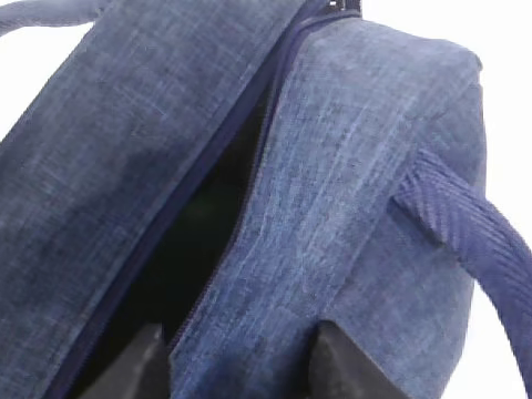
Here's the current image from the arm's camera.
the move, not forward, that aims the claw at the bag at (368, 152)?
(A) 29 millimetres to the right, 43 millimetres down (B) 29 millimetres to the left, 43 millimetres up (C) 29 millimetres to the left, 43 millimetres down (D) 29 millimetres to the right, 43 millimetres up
D
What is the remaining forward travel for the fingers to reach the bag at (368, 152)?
15 millimetres.
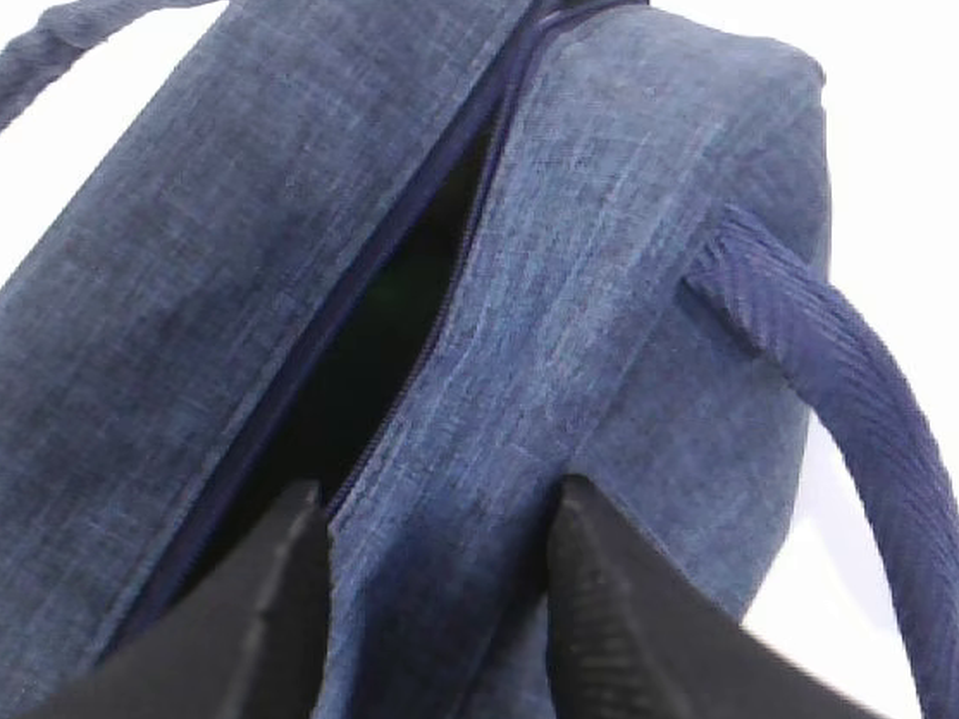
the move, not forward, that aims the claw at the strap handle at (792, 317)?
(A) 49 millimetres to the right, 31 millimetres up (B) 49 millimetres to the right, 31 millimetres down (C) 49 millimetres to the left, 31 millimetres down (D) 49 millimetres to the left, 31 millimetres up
A
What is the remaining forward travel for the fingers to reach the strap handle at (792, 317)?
6 millimetres.
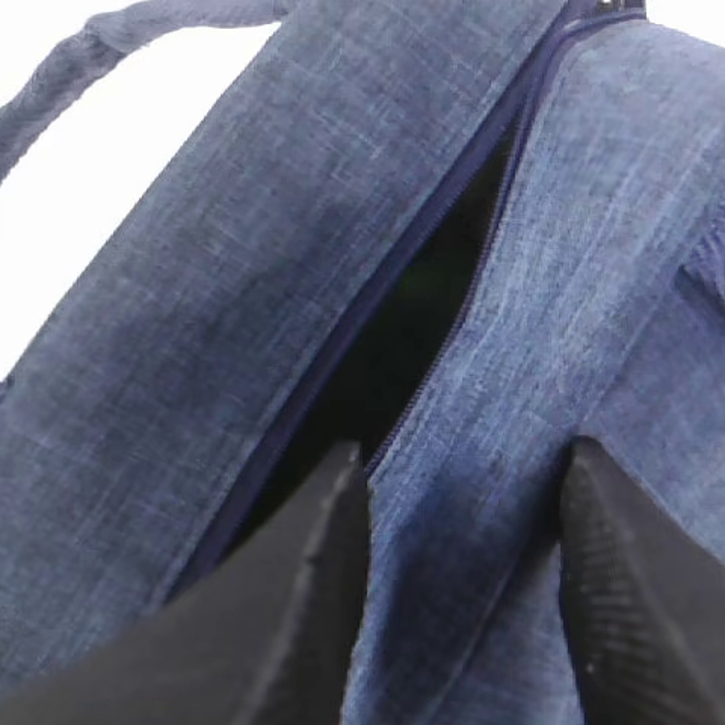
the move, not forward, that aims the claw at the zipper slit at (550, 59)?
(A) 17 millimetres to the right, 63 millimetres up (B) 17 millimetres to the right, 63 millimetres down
A
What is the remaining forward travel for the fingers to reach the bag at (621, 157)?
21 millimetres.
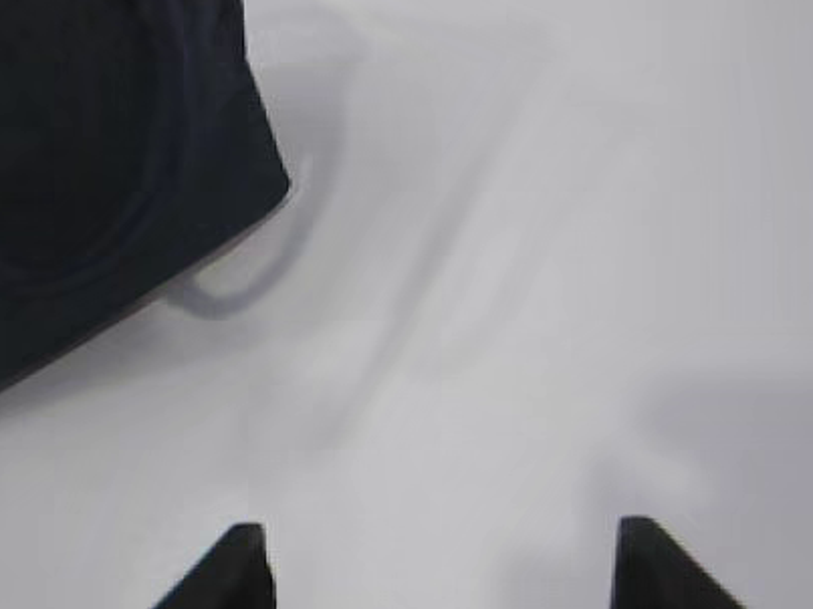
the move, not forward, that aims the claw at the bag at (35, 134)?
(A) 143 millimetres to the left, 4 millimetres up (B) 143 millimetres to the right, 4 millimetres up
A
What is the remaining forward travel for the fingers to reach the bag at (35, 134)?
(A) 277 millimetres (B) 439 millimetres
A
